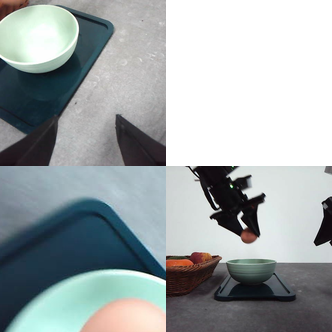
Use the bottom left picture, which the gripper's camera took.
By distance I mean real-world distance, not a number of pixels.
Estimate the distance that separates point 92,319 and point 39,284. 16 centimeters
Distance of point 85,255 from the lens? 28 centimeters
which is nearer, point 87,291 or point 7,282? Point 87,291
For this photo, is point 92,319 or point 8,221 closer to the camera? Point 92,319
